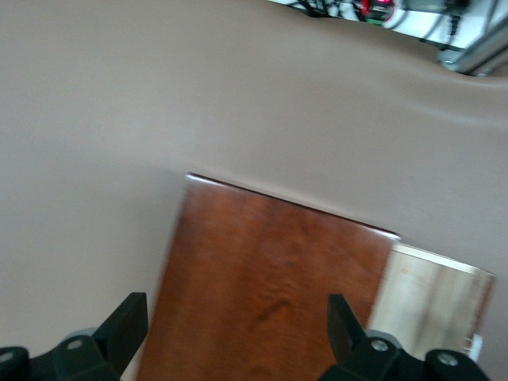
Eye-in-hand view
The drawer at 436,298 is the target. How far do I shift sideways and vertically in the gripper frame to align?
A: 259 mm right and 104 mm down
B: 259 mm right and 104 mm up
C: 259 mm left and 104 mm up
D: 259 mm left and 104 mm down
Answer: A
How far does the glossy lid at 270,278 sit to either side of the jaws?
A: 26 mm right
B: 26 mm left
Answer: A
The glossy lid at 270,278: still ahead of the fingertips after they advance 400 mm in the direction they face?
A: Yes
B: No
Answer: B
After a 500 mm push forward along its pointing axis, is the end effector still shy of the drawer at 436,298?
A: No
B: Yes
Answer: A
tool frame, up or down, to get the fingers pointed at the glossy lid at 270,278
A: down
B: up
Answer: A
